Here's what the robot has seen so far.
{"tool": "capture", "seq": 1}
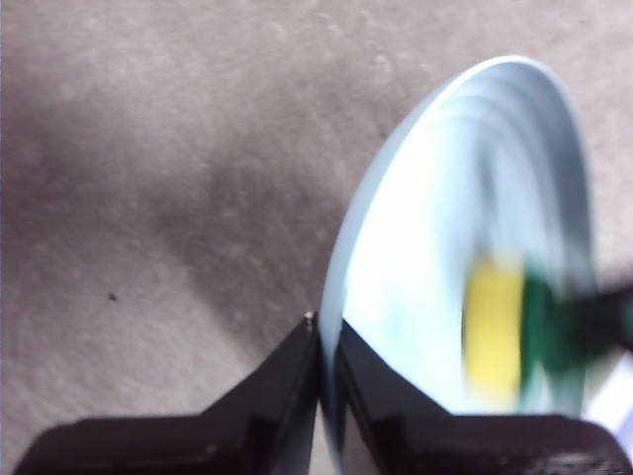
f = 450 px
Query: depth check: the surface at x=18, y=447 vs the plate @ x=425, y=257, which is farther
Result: The surface at x=18, y=447
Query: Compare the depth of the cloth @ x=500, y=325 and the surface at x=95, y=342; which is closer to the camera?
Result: The cloth @ x=500, y=325
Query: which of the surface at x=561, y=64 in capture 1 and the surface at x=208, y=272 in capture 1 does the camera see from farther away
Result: The surface at x=561, y=64 in capture 1
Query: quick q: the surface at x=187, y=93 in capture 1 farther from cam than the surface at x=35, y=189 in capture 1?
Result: Yes
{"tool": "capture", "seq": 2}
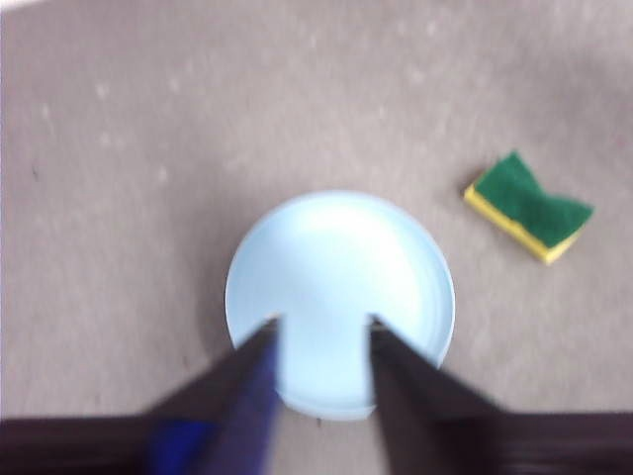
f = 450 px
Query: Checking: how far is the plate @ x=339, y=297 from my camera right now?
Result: Roughly 41.3 centimetres
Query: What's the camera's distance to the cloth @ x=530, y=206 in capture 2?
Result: Roughly 43.4 centimetres
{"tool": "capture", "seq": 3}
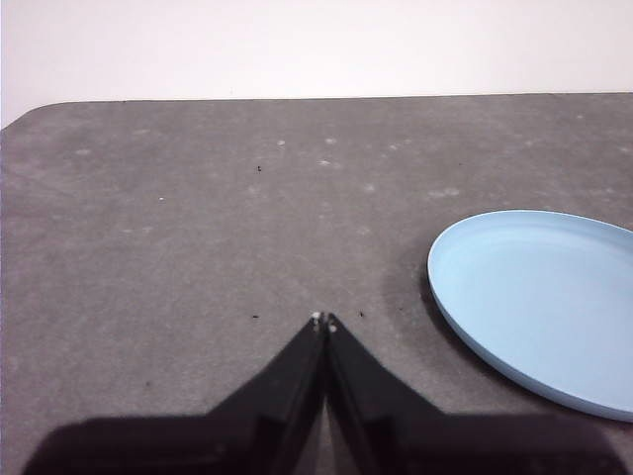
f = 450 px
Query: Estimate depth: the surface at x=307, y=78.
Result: Roughly 73.7 centimetres
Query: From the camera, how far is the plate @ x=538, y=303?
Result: Roughly 31.6 centimetres
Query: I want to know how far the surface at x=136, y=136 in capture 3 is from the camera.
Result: Roughly 58.7 centimetres
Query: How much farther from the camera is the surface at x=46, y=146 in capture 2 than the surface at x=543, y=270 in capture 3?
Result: 14.2 centimetres
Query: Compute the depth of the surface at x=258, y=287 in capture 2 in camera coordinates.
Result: Roughly 41.2 centimetres
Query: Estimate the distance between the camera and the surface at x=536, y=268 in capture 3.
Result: Roughly 34.9 centimetres
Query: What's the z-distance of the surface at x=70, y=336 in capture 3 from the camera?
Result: Roughly 28.8 centimetres
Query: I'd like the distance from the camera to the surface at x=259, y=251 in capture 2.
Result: Roughly 41.9 centimetres
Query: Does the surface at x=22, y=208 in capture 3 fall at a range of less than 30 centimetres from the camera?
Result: No
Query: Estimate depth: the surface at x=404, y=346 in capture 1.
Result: Roughly 15.6 centimetres
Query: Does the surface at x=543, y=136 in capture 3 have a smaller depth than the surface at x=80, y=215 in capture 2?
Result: No
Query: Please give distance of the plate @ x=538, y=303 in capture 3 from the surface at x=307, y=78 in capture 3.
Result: Roughly 55.2 centimetres
